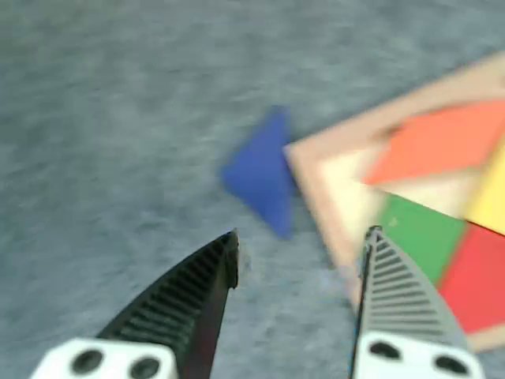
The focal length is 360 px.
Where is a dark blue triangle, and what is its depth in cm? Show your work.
Position in the image: (256, 175)
Edge pixels: (220, 175), (289, 171)
Size in pixels = sqrt((289 - 220)**2 + (175 - 171)**2) = 69 px
Real size ~ 3.3 cm
Depth = focal length * real size / size in pixels = 360 * 3.3 / 69 = 17.2 cm
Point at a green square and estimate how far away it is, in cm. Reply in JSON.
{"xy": [428, 234], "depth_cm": 16.3}
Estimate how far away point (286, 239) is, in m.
0.183
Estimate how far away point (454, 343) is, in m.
0.075
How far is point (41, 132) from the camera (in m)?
0.195
